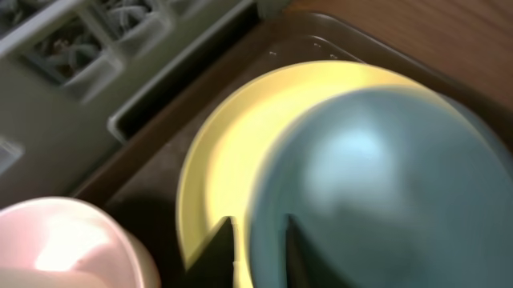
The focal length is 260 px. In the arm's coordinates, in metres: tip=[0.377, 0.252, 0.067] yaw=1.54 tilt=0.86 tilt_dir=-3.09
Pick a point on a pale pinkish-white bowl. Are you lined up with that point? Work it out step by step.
Pale pinkish-white bowl: pixel (68, 248)
Spot straight below the gripper: (265, 247)
Offset right in the image: about -0.119 m
Offset up in the image: about -0.002 m
Image right, in the arm's axes = (cos(yaw), sin(yaw)) = (cos(1.54), sin(1.54)) = (0.031, 1.000)
Image up, in the arm's axes = (-sin(yaw), cos(yaw)) = (-1.000, 0.031)
Move = offset right * image right + offset up * image up = -0.119 * (0.031, 1.000) + (-0.002) * (-1.000, 0.031) = (-0.002, -0.119) m
New position = tip + move = (0.377, 0.252) + (-0.002, -0.119) = (0.375, 0.133) m
Distance to move = sqrt((-0.002)^2 + (-0.119)^2) = 0.119 m
Lined up (within 0.02 m)? 0.119 >= 0.02, so no
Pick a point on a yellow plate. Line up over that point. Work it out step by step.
Yellow plate: pixel (243, 128)
Spot straight below the gripper: (265, 247)
Offset right in the image: about -0.015 m
Offset up in the image: about 0.080 m
Image right, in the arm's axes = (cos(yaw), sin(yaw)) = (cos(1.54), sin(1.54)) = (0.031, 1.000)
Image up, in the arm's axes = (-sin(yaw), cos(yaw)) = (-1.000, 0.031)
Move = offset right * image right + offset up * image up = -0.015 * (0.031, 1.000) + 0.080 * (-1.000, 0.031) = (-0.080, -0.013) m
New position = tip + move = (0.377, 0.252) + (-0.080, -0.013) = (0.297, 0.239) m
Distance to move = sqrt((-0.080)^2 + (-0.013)^2) = 0.081 m
Lined up already (within 0.02 m)? 0.081 >= 0.02, so no
